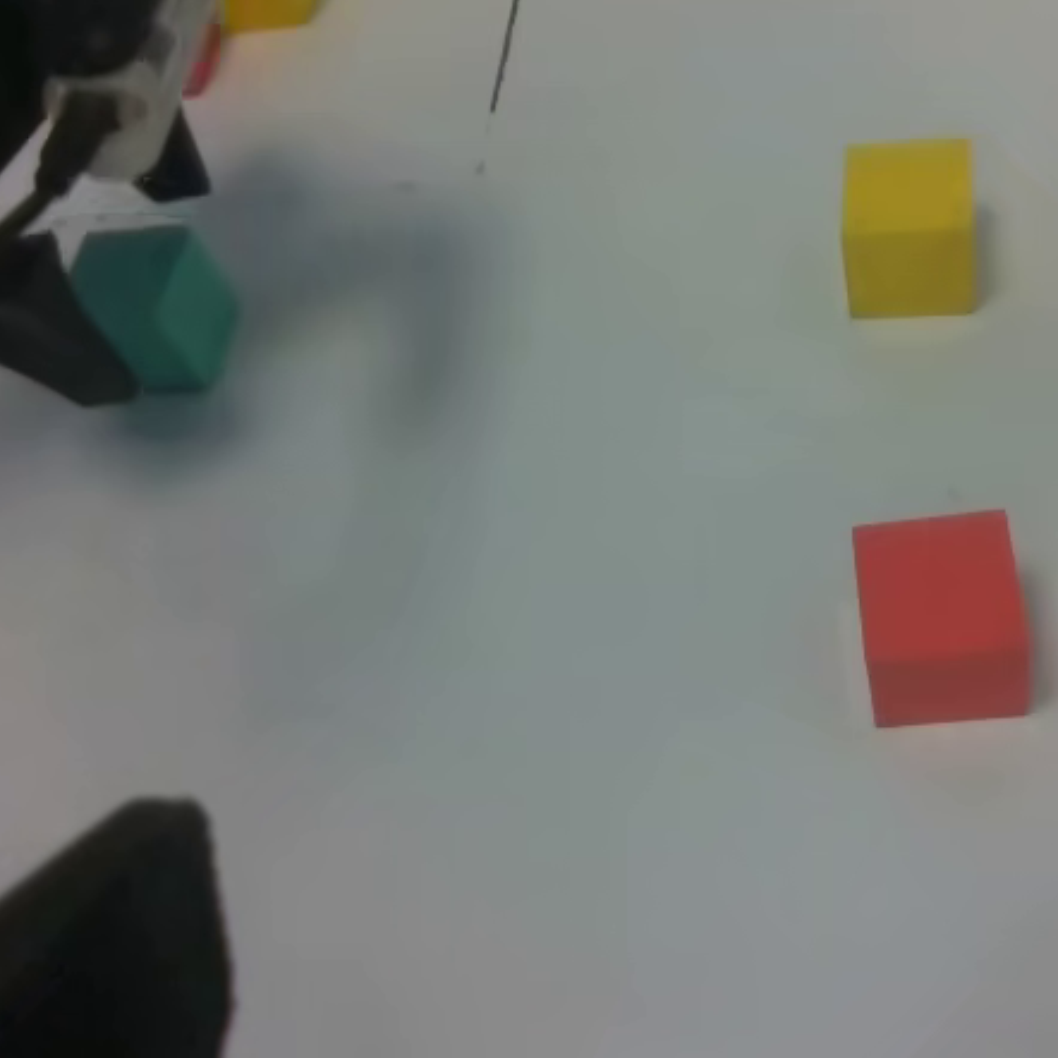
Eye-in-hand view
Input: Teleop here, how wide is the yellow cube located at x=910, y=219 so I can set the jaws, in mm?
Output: approximately 39 millimeters
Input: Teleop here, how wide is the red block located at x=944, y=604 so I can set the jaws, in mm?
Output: approximately 40 millimeters
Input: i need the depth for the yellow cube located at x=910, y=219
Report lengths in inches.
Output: approximately 17.5 inches
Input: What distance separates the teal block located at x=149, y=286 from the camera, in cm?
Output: approximately 48.5 centimeters
